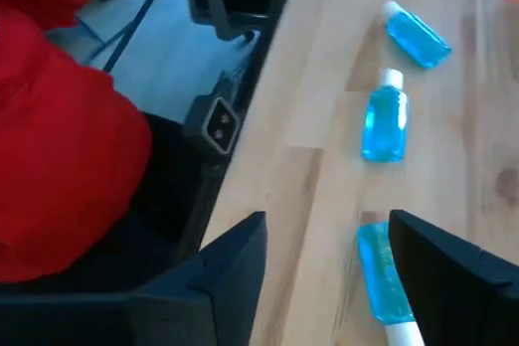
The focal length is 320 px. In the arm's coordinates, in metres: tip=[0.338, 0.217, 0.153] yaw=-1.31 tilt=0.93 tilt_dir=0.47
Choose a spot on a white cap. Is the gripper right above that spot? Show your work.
White cap: at (403, 332)
Going straight down, the gripper lands at: (369, 290)
Gap right in the picture ≈ 0.018 m
Gap up in the picture ≈ -0.026 m
Picture right, in the arm's axes = (cos(yaw), sin(yaw)) = (cos(-1.31), sin(-1.31)) = (0.258, -0.966)
Picture up, in the arm's axes = (-sin(yaw), cos(yaw)) = (0.966, 0.258)
Move = gap right · picture right + gap up · picture up = 0.018 · (0.258, -0.966) + (-0.026) · (0.966, 0.258) = (-0.020, -0.024) m
New position = tip + move = (0.338, 0.217) + (-0.020, -0.024) = (0.318, 0.193) m
Length of the move = √((-0.020)² + (-0.024)²) = 0.031 m
Lined up (within 0.02 m)? 0.031 ≥ 0.02, so no
